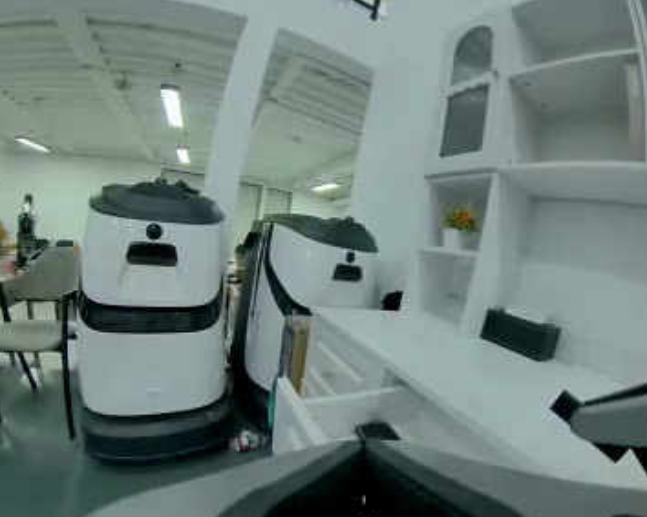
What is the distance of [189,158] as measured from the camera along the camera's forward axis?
190.51 inches

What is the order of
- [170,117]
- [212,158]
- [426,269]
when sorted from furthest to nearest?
1. [170,117]
2. [212,158]
3. [426,269]

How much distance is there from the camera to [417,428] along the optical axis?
448mm

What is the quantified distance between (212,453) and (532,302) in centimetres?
140.5

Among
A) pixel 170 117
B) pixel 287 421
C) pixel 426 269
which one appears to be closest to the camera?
pixel 287 421

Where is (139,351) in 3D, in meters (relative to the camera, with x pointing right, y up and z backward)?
(-0.665, -0.303, -0.871)

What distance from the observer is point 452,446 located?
0.383 meters

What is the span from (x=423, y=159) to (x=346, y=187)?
10.986 ft

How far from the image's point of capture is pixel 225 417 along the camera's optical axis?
3.455ft

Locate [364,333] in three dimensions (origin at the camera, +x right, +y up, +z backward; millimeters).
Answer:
(97, -178, -637)

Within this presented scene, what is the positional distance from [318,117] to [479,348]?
129.88 inches

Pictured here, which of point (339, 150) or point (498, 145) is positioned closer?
point (498, 145)

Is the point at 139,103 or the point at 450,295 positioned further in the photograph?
the point at 139,103

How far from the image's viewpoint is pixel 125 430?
0.807 meters

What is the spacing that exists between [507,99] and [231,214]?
1515 mm

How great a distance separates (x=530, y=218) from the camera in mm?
792

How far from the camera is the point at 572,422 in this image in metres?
0.131

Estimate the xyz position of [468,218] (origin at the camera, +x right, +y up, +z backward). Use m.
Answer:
(0.456, 0.142, -0.813)

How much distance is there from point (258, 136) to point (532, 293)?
15.108 ft

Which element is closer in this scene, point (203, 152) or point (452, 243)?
point (452, 243)

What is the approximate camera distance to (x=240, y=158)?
1704 millimetres

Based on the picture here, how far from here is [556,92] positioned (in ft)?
2.099

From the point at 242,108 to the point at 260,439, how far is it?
73.18 inches
